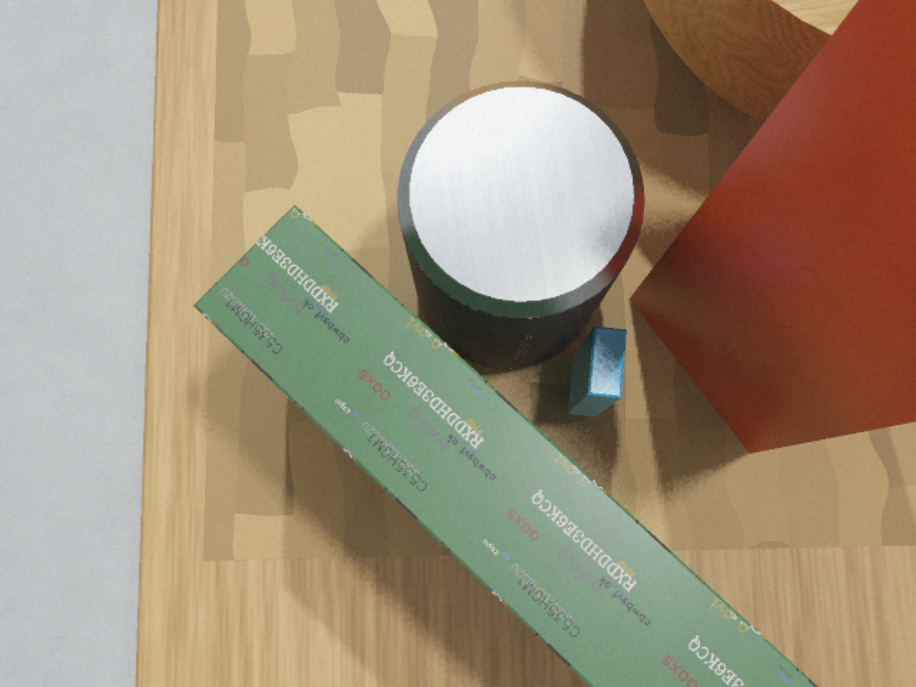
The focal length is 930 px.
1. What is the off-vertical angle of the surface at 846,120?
0 degrees
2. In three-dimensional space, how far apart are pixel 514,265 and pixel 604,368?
0.060 m
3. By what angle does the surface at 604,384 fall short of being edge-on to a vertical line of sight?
90 degrees
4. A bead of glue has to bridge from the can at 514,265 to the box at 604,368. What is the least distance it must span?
0.004 m
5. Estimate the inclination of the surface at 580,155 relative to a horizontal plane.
0 degrees
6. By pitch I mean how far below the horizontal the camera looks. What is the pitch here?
80 degrees
